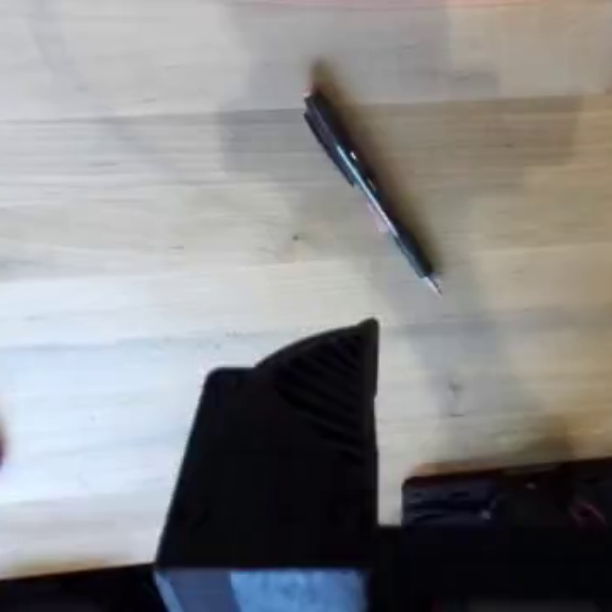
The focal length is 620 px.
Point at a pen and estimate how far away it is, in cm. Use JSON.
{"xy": [322, 116], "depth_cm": 32.7}
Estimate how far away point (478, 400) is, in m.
0.453
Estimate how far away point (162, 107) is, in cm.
32.2
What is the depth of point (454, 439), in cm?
47.1
